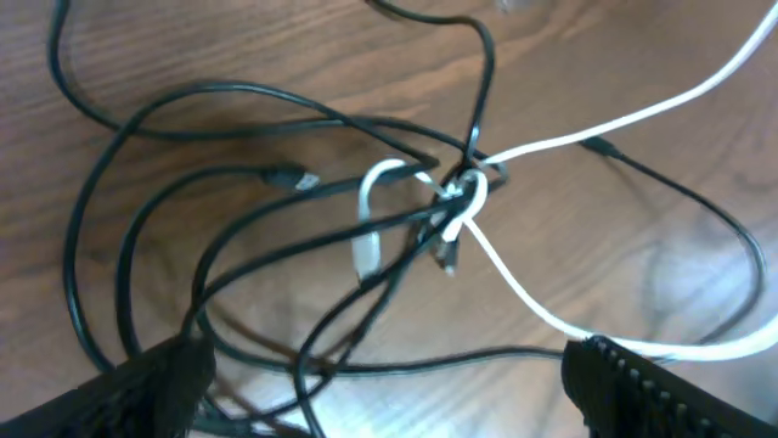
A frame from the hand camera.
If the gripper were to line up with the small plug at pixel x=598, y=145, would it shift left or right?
right
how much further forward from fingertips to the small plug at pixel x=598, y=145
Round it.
roughly 23 cm
